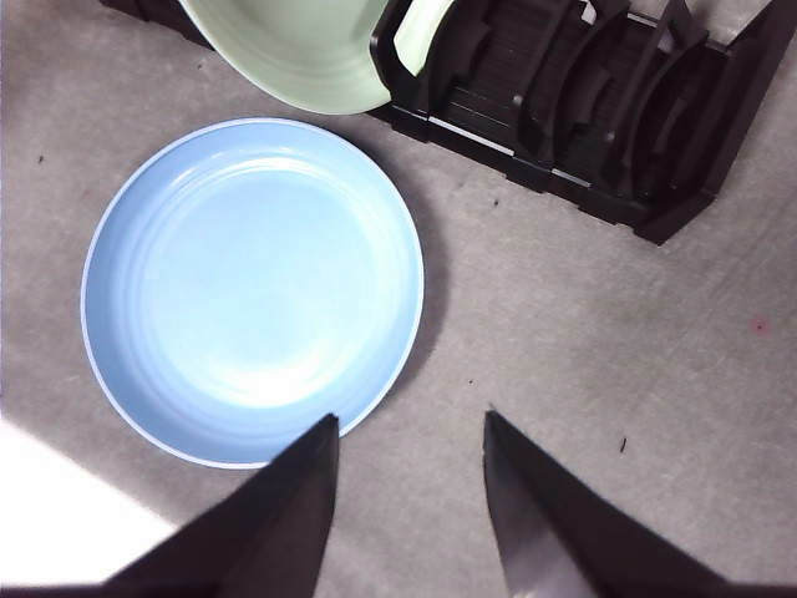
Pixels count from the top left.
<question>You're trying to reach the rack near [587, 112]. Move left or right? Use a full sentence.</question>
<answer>The side of the gripper that the rack is on is the right.</answer>
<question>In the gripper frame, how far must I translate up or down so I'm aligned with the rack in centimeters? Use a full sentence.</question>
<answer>The up/down offset of the rack from the tool axis, in the tool frame, is 5.4 centimeters up.</answer>
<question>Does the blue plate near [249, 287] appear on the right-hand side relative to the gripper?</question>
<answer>No.</answer>
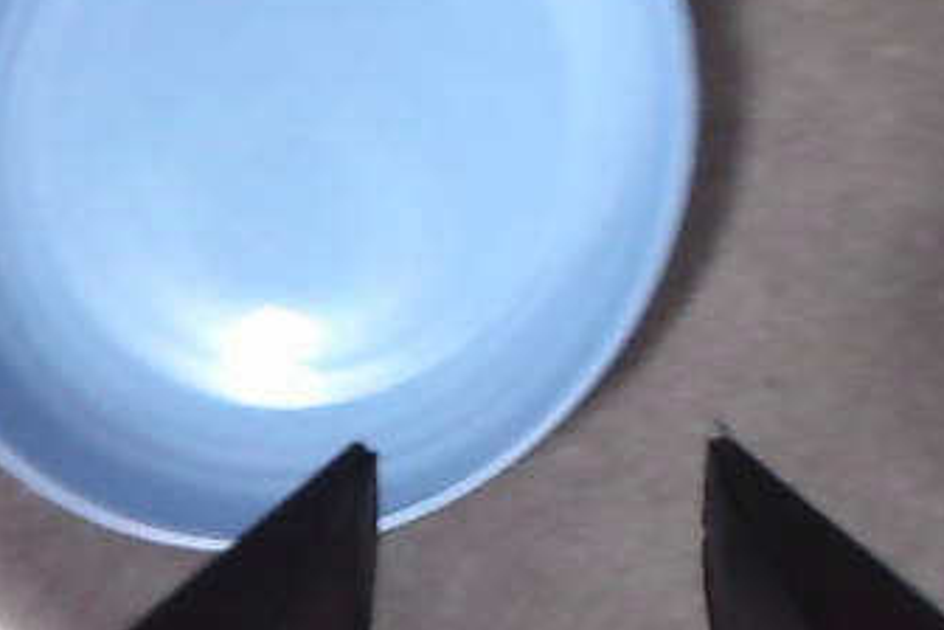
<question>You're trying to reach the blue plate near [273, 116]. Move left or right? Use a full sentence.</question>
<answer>The side of the gripper that the blue plate is on is the left.</answer>
